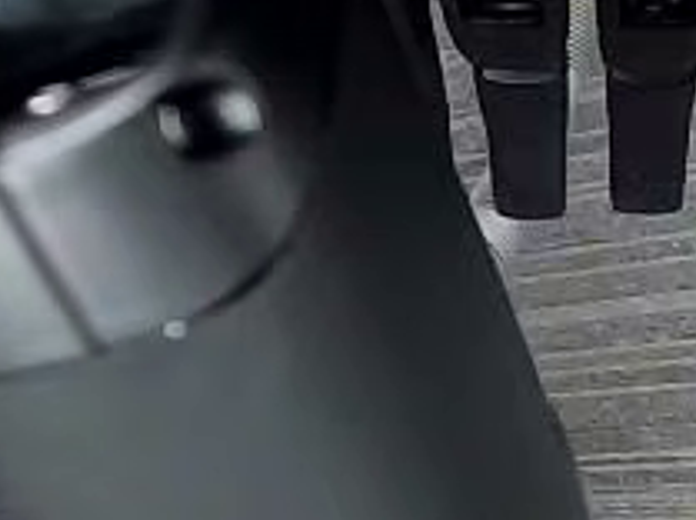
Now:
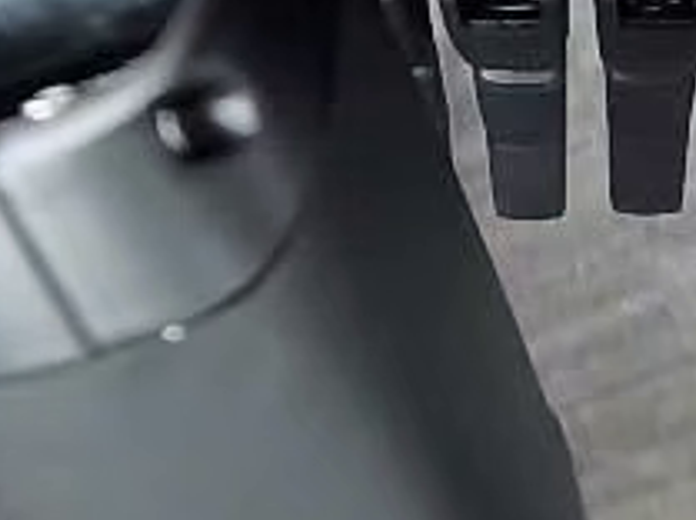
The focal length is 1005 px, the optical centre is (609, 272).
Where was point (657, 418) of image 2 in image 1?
out of view
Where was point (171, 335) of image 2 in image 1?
moved
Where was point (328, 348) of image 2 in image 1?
on the gripper
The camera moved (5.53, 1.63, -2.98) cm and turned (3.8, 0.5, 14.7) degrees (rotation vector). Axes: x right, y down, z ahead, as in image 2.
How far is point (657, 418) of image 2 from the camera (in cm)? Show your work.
Same point in image 1: out of view, so can't triangulate
Estimated depth ≈ 66.2 cm
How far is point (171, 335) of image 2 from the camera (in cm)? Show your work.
Same point in image 1: it moved, so can't triangulate
Estimated depth ≈ 5.1 cm
